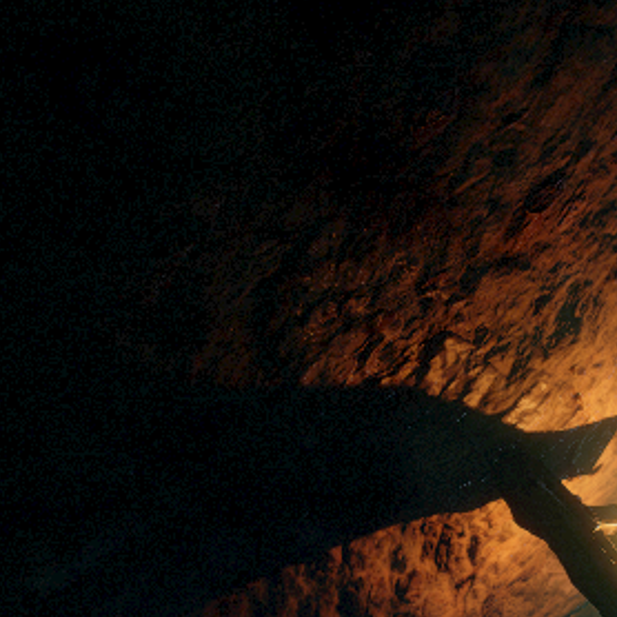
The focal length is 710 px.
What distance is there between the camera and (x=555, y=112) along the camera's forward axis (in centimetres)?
364

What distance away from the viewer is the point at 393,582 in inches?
233

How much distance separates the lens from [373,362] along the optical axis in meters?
4.18

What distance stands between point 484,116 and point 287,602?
380cm

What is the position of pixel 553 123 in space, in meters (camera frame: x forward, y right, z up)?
(3.67, 1.25, 0.91)

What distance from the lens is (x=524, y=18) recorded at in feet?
10.5

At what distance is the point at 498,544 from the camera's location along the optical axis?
6.58 m

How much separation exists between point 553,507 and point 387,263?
2569 mm

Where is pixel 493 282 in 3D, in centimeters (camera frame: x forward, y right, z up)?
(430, 114, 14)

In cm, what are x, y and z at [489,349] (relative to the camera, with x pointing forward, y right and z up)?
(456, 120, -27)

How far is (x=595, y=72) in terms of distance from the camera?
365cm

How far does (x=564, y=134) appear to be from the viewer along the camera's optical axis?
3.78 m

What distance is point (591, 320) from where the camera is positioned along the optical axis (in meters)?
5.11

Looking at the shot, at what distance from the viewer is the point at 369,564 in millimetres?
5665
